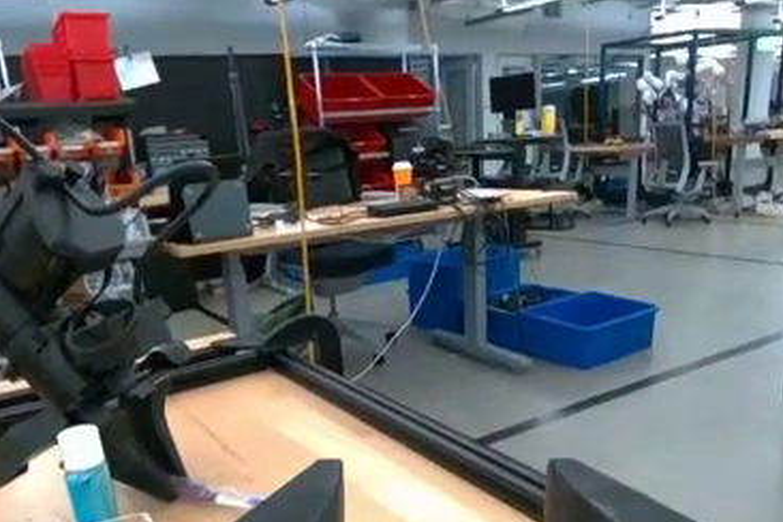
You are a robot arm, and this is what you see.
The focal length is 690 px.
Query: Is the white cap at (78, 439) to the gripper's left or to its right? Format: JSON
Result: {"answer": "left"}
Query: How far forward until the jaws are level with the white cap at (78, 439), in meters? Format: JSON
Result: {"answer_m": 0.270}
